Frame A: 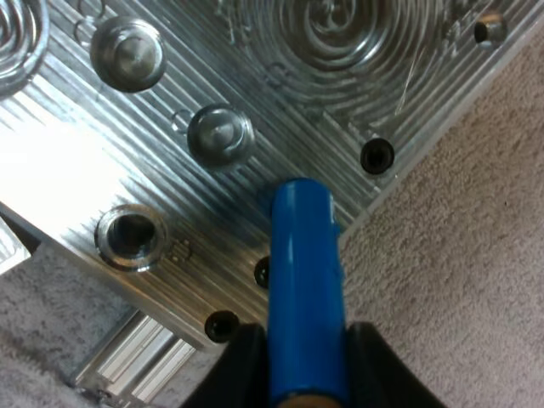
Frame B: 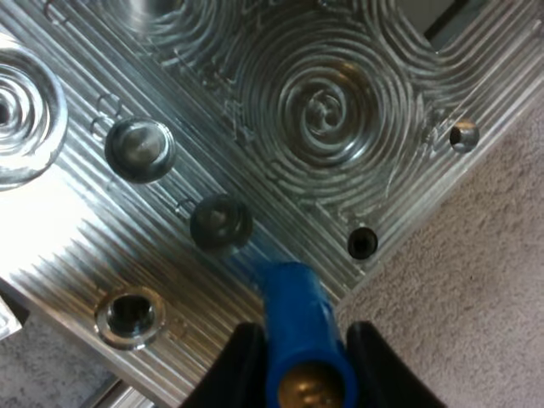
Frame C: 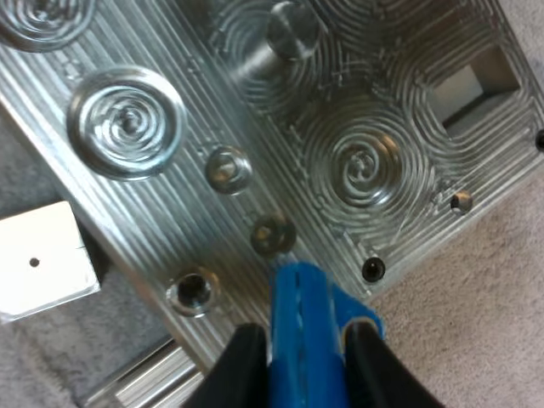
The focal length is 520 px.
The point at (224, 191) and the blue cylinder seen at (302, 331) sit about 0.091 m from each other.
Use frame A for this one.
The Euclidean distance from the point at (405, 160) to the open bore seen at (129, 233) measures 0.081 m.
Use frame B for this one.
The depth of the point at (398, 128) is 0.159 m.
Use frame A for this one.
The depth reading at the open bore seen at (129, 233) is 0.142 m.
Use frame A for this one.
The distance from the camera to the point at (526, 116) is 0.219 m.
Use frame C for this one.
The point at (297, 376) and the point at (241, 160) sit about 0.111 m from each other.
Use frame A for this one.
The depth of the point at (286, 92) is 0.140 m.
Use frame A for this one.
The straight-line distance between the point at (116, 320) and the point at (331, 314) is 0.131 m.
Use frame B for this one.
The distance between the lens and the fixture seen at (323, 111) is 0.152 m.
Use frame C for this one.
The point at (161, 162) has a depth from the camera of 0.187 m.
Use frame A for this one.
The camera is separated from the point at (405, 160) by 0.153 m.
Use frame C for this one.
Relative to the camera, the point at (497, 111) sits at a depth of 0.218 m.
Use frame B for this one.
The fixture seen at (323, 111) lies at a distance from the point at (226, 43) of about 0.034 m.
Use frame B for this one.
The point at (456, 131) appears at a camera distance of 0.164 m.
